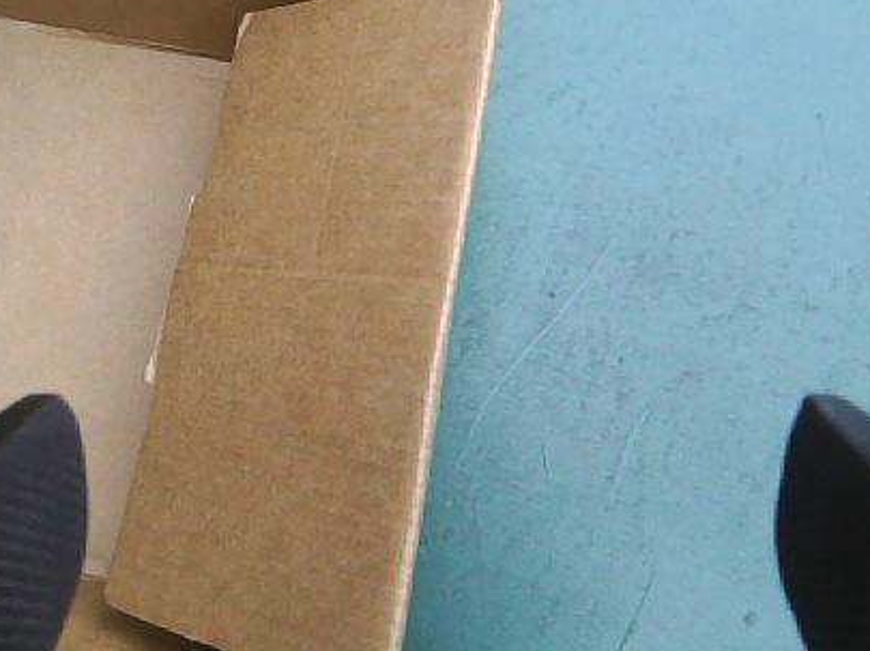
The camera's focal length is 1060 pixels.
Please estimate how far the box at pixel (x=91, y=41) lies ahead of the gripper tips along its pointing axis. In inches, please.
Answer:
11in
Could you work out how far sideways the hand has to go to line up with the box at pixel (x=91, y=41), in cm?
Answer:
12cm to the left
